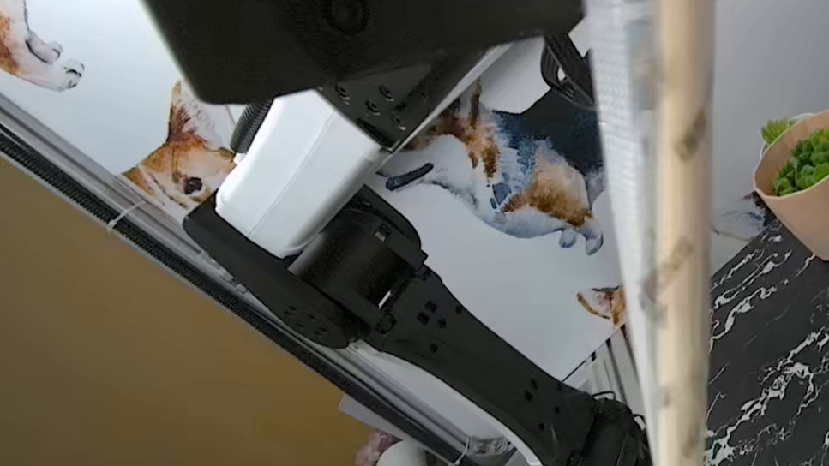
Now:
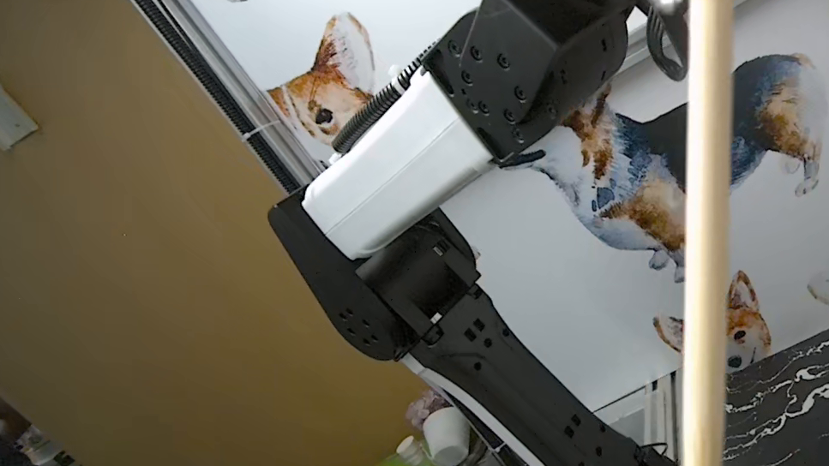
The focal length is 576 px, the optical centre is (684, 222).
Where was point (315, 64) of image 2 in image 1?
[170, 135]
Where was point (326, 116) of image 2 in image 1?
[195, 184]
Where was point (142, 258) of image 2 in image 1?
[17, 392]
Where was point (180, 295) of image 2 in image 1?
[73, 419]
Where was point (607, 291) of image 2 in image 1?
[526, 282]
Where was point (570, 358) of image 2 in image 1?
hidden
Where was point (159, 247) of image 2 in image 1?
[35, 375]
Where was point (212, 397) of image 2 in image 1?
out of view
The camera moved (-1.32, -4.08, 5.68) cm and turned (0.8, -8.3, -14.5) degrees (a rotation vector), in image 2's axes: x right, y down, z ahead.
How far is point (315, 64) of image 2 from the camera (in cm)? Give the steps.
Match in image 1: (170, 135)
Lens distortion: small, but non-square pixels can throw off triangulation
Depth by eye ~ 63.2 cm
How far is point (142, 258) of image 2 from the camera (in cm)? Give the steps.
Match in image 1: (17, 392)
Lens distortion: small, but non-square pixels can throw off triangulation
Depth by eye ~ 83.7 cm
